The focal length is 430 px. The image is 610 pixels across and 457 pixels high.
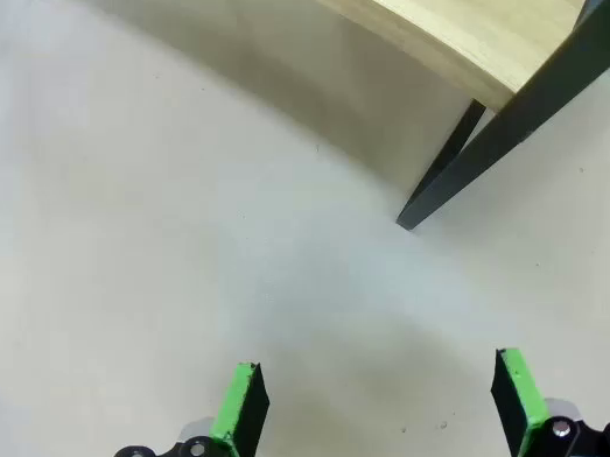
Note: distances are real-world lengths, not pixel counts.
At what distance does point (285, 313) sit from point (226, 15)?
21.2 centimetres

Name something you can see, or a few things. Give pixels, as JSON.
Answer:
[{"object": "leg", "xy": [482, 168]}]

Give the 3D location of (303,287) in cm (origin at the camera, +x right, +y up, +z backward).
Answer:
(-0.1, -3.4, -24.6)

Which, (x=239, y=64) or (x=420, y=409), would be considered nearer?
(x=420, y=409)

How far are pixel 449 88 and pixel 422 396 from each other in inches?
7.90

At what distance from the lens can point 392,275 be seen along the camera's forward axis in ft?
0.807

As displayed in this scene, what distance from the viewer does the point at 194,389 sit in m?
0.237

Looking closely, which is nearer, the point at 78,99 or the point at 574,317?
the point at 574,317

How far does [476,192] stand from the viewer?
9.98 inches

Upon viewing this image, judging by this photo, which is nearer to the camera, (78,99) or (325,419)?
(325,419)

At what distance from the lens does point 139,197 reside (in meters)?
0.258

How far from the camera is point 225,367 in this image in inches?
9.38

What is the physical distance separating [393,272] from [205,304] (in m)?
0.113

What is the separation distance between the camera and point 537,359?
0.234m

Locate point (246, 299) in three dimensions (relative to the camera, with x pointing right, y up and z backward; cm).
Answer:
(-3.5, -4.1, -24.6)

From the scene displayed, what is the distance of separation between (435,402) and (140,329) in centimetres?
18.6

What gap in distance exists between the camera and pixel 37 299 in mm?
248

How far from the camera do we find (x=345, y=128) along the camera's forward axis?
10.30 inches
